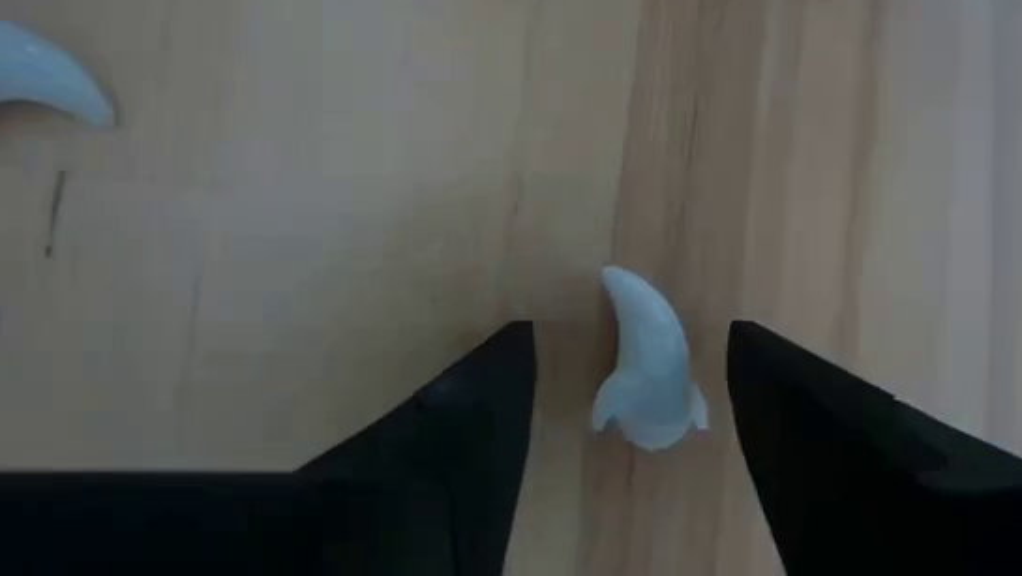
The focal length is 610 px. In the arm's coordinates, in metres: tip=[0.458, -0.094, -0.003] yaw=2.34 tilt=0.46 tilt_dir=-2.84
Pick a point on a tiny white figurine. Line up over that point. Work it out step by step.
Tiny white figurine: pixel (647, 398)
Spot straight below the gripper: (628, 344)
Error right in the image: about 0.002 m
Error up in the image: about -0.008 m
Image right, in the arm's axes = (cos(yaw), sin(yaw)) = (cos(2.34), sin(2.34)) = (-0.696, 0.718)
Image up, in the arm's axes = (-sin(yaw), cos(yaw)) = (-0.718, -0.696)
Move = error right * image right + error up * image up = 0.002 * (-0.696, 0.718) + (-0.008) * (-0.718, -0.696) = (0.004, 0.007) m
Goal = tip + move = (0.458, -0.094) + (0.004, 0.007) = (0.462, -0.087) m
Distance to move = sqrt(0.004^2 + 0.007^2) = 0.008 m
Lined up before moving (within 0.02 m)? 0.008 < 0.02, so yes
